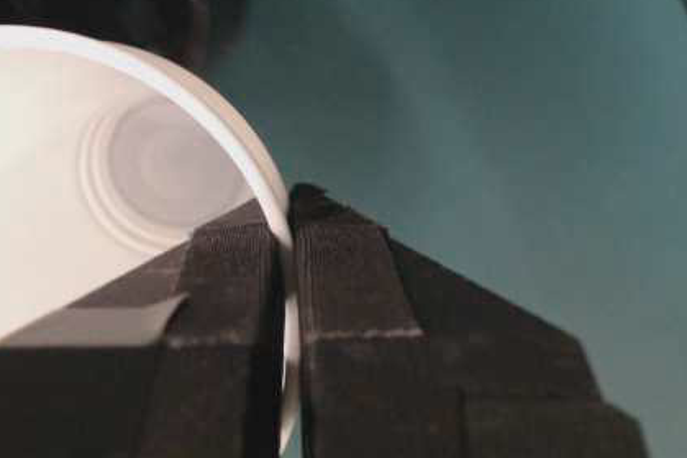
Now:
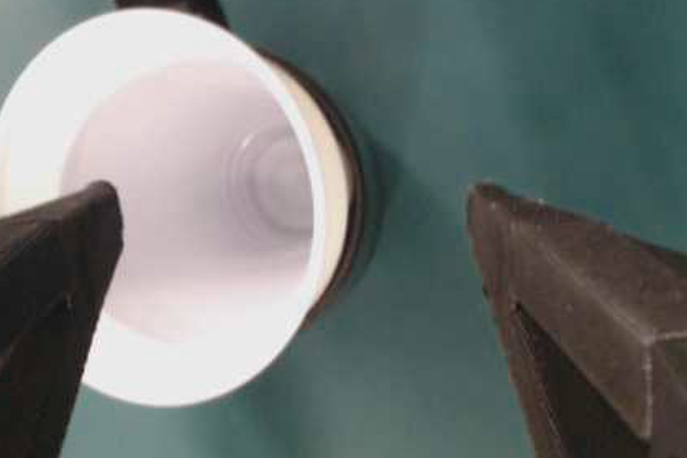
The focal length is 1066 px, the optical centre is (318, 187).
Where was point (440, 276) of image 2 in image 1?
[312, 41]
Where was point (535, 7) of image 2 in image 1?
out of view
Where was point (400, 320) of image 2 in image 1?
[283, 85]
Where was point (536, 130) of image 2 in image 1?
out of view
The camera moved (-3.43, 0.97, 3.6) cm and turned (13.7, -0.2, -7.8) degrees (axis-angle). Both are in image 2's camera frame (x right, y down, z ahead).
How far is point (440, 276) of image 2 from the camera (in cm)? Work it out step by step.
Match in image 1: (312, 41)
Lens distortion: small
With the camera's turn undone = (312, 41) rotated by (-13.7, 0.2, 7.8) degrees = (318, 297)
Parallax in x = 318 - 440 = -122 px
Pixels from centre = 318 - 318 = 0 px
Depth = (focal length · move right - pixels from centre · move ahead) / parallax = (1066 · (-3.43) - 0 · 3.6) / (-122) = (-3656.38 - 0) / (-122) = -3656.38 / (-122) = 30.0 cm
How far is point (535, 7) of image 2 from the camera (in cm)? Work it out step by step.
Match in image 1: out of view, so can't triangulate
Depth by eye ≈ 29.7 cm
